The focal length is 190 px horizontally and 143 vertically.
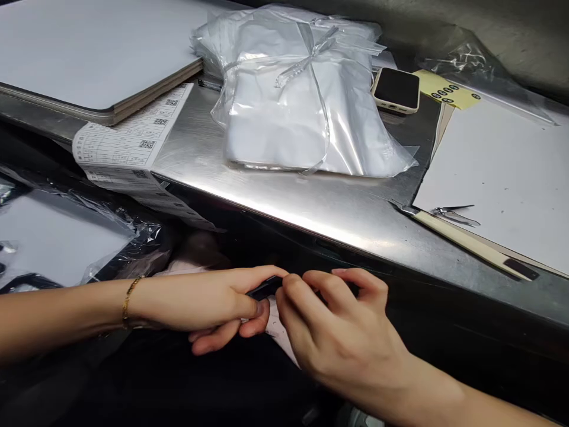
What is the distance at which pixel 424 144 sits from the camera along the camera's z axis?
0.30 meters

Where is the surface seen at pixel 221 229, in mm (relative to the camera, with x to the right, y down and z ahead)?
(-195, 67, 561)

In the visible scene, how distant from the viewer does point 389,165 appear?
0.24 m

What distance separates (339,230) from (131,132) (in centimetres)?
27.0

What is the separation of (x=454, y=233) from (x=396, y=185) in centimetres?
8.7

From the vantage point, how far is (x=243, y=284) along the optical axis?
131 millimetres

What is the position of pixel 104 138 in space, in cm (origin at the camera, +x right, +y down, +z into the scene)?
(-19.5, -10.9, 16.9)

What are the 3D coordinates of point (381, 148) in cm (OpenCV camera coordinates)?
(11.5, -10.5, 25.1)

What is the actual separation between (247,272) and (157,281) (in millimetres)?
61

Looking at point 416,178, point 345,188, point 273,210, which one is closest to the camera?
point 273,210

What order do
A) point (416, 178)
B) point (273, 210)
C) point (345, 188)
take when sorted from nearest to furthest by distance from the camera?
1. point (273, 210)
2. point (345, 188)
3. point (416, 178)

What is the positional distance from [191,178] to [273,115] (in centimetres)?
15.0

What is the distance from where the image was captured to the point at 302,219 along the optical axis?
0.20 m

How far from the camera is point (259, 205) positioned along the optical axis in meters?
0.19

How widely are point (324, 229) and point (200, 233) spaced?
0.41 metres

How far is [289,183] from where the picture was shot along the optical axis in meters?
0.21

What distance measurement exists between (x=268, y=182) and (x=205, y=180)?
6.8cm

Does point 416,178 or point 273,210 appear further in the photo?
point 416,178

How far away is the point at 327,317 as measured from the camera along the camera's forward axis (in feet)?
0.37

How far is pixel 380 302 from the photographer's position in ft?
0.41

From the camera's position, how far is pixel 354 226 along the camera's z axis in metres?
0.21
